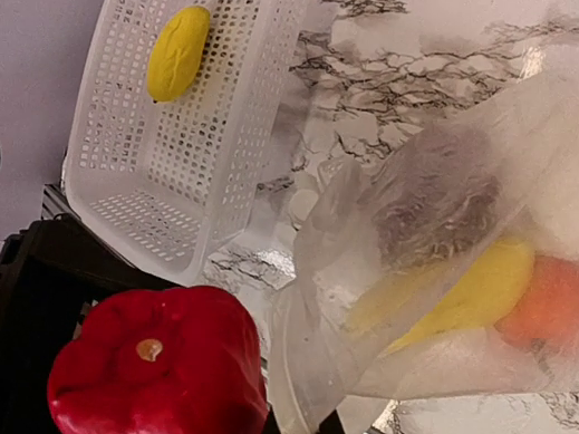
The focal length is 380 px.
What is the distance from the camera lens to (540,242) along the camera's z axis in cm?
23.2

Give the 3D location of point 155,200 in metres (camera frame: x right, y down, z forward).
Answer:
(-0.166, -0.020, 0.460)

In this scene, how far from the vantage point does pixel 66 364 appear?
98 mm

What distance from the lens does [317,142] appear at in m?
0.361

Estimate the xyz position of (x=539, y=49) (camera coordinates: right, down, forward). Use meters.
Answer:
(0.204, -0.134, 0.247)

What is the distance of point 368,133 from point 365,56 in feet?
0.241

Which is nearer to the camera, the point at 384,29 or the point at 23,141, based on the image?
the point at 384,29

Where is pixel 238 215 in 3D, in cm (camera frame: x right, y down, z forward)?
(-4.9, -0.1, 37.0)

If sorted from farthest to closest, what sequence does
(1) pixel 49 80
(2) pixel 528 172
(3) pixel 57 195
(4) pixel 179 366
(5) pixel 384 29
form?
(3) pixel 57 195, (1) pixel 49 80, (5) pixel 384 29, (2) pixel 528 172, (4) pixel 179 366

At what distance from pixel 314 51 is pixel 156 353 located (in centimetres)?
33.1

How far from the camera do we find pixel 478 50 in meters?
0.275

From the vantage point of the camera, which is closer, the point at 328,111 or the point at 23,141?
the point at 328,111

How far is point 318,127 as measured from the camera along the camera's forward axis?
1.180ft

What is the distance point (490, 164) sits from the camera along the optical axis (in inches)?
10.00

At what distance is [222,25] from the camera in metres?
0.415

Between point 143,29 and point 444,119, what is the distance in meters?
0.371

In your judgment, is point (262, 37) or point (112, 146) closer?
point (262, 37)

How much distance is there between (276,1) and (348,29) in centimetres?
10.4

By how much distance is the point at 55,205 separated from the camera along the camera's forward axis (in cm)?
67.6

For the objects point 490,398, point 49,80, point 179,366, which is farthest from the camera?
point 49,80

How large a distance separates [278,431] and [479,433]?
12.56 inches

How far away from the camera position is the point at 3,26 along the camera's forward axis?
488 millimetres

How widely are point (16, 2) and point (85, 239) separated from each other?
2.132ft
